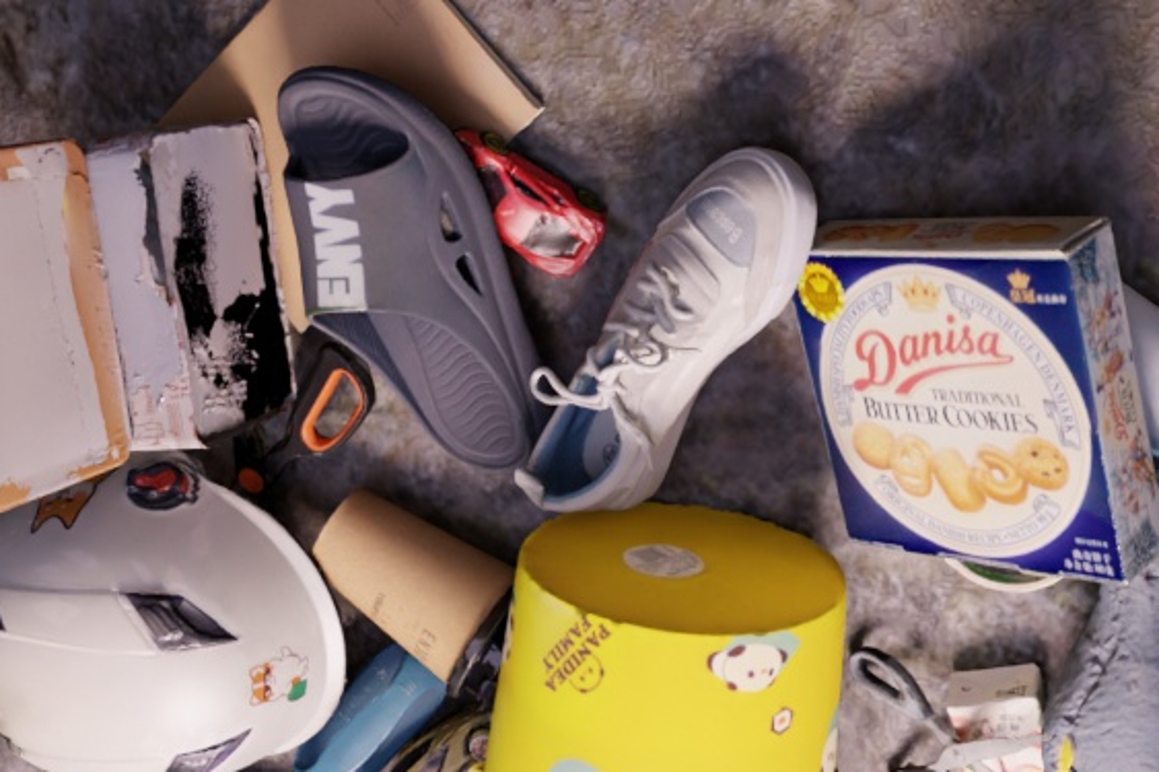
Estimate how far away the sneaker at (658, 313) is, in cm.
102.8
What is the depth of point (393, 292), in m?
1.015
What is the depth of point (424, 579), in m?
1.127
